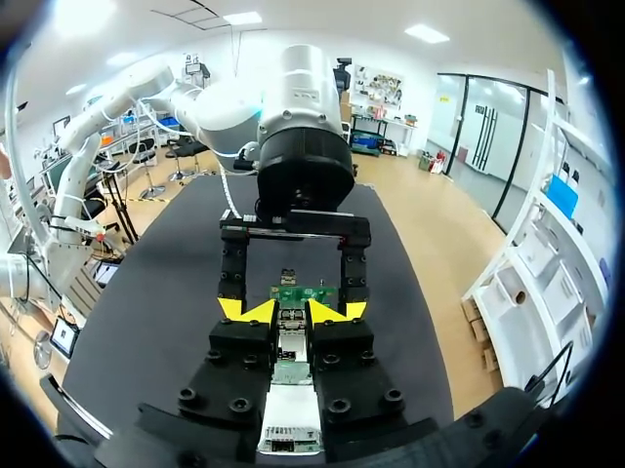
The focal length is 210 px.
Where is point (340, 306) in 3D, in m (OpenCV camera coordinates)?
(0.036, 0.071, 0.174)

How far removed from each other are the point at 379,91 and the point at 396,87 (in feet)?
1.366

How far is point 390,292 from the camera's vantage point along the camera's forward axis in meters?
0.358

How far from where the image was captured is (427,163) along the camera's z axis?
3204 millimetres

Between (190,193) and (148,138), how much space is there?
1989 mm

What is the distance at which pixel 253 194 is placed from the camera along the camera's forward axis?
0.619 metres

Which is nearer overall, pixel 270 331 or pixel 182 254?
pixel 270 331

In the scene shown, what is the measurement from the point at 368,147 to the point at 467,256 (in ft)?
8.985

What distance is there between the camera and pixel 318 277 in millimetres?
387

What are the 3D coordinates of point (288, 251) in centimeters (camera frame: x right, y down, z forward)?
(-2.4, 5.1, 44.1)

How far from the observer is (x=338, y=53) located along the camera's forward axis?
2.766 m

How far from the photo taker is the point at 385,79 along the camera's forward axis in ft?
9.878

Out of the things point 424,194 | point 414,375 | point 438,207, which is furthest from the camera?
point 424,194

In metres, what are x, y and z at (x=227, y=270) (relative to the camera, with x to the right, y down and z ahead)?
(-0.061, 0.036, 0.165)

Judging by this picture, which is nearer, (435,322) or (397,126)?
(435,322)

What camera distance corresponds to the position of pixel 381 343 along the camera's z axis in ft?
0.906

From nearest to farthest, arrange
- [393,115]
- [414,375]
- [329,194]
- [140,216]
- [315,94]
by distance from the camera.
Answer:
[329,194] < [315,94] < [414,375] < [140,216] < [393,115]

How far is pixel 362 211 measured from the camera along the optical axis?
58.7 cm

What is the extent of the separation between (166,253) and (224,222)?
1.106ft

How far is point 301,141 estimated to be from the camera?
0.118 metres

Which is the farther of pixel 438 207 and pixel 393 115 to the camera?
pixel 393 115

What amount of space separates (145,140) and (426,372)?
9.031 feet

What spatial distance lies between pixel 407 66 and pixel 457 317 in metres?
4.382
